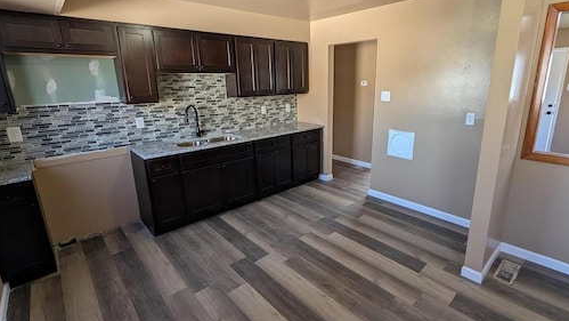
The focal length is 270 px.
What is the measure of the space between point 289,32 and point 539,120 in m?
3.08

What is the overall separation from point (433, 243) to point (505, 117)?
142 centimetres

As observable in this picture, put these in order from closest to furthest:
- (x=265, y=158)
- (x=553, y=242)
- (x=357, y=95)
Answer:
(x=553, y=242) < (x=265, y=158) < (x=357, y=95)

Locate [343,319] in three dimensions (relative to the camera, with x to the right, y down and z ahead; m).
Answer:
(0.41, 1.07, 1.88)

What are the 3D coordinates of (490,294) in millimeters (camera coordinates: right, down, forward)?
(1570, 1006, 1989)

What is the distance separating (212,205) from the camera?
3.26m

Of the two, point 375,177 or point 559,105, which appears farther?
point 375,177

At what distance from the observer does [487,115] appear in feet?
5.92

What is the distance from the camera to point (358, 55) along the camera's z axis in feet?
14.9

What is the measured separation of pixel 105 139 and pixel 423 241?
133 inches

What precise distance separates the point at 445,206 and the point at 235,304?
243cm

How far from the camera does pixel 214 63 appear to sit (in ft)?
10.5

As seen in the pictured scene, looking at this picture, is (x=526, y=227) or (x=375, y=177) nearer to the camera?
(x=526, y=227)

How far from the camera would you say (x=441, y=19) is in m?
2.57

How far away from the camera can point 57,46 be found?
2413 mm

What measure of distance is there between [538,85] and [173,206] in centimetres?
352

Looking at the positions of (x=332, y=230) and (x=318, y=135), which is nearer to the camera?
(x=332, y=230)

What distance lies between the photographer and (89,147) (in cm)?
288

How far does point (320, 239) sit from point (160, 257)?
1499mm

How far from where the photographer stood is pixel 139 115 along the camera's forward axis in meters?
3.08

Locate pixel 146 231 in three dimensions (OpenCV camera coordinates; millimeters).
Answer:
(-1434, 735, 3077)

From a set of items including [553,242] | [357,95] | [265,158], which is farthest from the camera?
[357,95]

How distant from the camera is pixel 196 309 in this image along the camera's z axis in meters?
2.06
